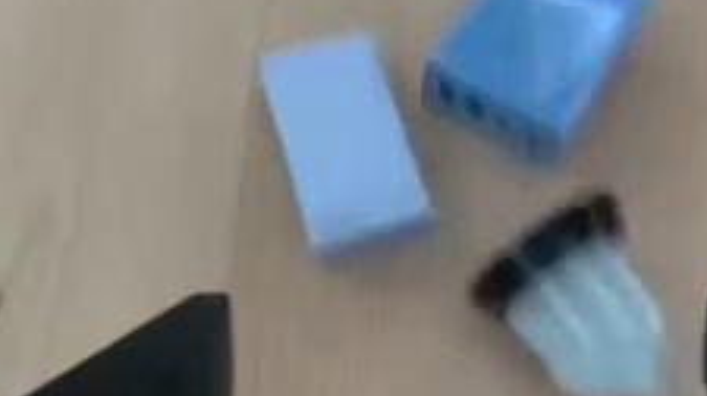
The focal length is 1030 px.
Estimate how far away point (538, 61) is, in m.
0.29
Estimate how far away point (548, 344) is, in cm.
26.8
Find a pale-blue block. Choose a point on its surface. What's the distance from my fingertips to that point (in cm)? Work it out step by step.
Where the fingertips would meet: at (484, 339), depth ≈ 10.9 cm
Pale-blue block: at (350, 165), depth ≈ 28.6 cm
Ahead = object depth - fingertip depth = 28.6 - 10.9 = 17.7 cm
Right of the fingertips ≈ -2.0 cm
Down from the fingertips ≈ -1.8 cm
Distance = √(ahead² + right² + down²) = √(17.7² + (-2.0)² + (-1.8)²) = 17.9 cm
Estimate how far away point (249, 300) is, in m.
0.28
